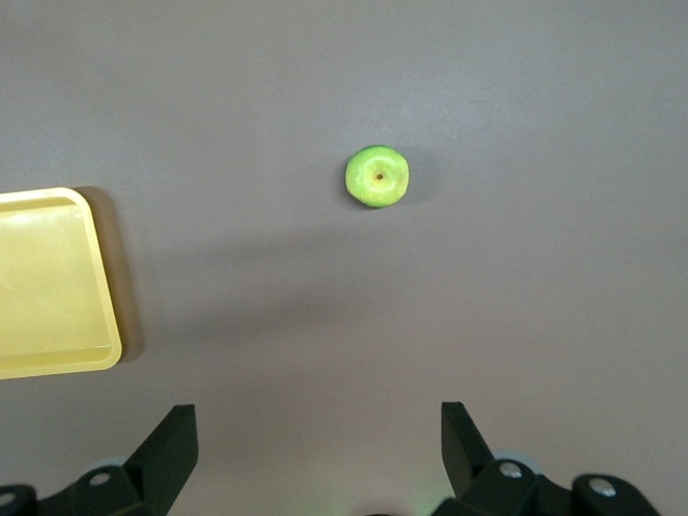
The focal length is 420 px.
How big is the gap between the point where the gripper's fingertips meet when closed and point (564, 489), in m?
0.089

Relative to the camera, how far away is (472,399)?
2.056 feet

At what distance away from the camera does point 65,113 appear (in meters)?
0.554

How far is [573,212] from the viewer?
0.564 m

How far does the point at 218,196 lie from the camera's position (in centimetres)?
57.2

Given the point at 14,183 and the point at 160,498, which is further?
the point at 14,183

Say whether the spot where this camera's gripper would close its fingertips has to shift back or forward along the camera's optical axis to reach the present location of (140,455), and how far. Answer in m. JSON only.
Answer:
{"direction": "back", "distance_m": 0.048}

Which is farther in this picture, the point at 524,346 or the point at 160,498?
the point at 524,346

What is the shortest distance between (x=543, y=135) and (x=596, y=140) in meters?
0.070

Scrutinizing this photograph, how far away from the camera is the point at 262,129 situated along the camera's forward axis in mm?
553

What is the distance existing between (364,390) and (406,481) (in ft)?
0.567

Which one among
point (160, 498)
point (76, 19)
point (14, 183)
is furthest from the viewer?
point (14, 183)

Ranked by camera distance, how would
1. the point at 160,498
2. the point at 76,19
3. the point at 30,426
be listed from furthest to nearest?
the point at 30,426 → the point at 76,19 → the point at 160,498

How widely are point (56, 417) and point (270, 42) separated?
0.652m

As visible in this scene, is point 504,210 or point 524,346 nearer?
point 504,210

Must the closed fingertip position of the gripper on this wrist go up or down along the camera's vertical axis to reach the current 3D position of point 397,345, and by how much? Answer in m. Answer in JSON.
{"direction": "down", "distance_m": 0.066}

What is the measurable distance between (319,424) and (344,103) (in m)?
0.471

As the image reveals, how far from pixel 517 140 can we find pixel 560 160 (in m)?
0.065

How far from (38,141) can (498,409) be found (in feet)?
2.498

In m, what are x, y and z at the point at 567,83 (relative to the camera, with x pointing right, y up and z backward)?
(0.284, 0.227, -0.530)

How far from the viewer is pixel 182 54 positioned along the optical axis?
535mm

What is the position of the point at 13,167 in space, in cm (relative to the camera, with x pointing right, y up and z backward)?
(-46.1, 12.8, -57.0)

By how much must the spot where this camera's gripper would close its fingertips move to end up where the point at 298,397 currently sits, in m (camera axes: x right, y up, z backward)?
(-0.063, -0.150, -0.469)

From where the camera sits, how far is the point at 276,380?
2.060 feet

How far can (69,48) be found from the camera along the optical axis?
0.537 meters

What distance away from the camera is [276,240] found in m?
0.583

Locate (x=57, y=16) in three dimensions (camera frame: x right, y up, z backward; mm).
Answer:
(-370, 312, -529)
